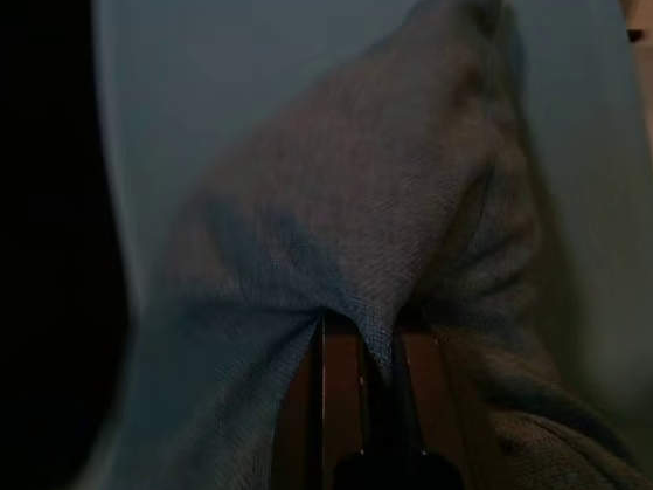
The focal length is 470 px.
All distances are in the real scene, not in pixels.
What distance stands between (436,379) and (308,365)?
21 millimetres

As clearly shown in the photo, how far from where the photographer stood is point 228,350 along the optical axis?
116 mm

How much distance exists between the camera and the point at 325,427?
6.8cm

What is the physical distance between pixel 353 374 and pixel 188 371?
0.217 ft

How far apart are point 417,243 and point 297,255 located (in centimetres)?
2.6

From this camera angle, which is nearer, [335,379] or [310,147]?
[335,379]

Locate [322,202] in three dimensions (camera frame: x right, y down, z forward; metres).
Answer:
(-0.001, -0.009, 0.107)

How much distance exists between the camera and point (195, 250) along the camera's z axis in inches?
5.18

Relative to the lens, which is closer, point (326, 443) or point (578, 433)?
point (326, 443)

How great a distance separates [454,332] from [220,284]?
5.9 cm

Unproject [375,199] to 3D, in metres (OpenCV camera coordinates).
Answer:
(0.011, -0.010, 0.104)

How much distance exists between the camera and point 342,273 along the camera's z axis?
92 millimetres

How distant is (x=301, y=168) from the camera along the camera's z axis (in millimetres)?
117

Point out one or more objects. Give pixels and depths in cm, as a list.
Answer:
- pillow (339, 215): 10.2 cm

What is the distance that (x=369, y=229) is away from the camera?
0.098 m

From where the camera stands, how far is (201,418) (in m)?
0.109

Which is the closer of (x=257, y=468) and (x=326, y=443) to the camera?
(x=326, y=443)

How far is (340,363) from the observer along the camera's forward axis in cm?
8.1
